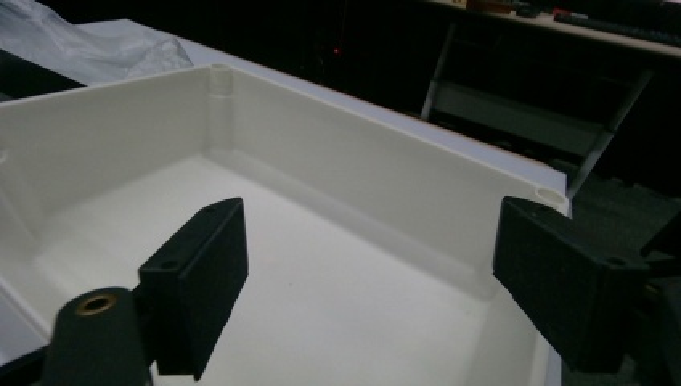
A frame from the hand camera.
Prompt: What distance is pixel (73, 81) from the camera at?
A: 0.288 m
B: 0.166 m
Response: A: 0.288 m

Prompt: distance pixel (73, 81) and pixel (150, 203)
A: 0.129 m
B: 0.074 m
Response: A: 0.129 m

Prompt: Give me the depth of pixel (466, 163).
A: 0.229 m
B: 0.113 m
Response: A: 0.229 m

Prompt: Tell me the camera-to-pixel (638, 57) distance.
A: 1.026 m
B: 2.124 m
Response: A: 1.026 m

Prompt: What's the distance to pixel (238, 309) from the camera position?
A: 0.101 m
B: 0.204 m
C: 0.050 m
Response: B: 0.204 m

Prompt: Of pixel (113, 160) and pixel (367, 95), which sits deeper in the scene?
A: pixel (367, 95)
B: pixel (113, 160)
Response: A: pixel (367, 95)

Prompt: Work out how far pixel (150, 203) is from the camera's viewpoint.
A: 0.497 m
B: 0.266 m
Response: B: 0.266 m

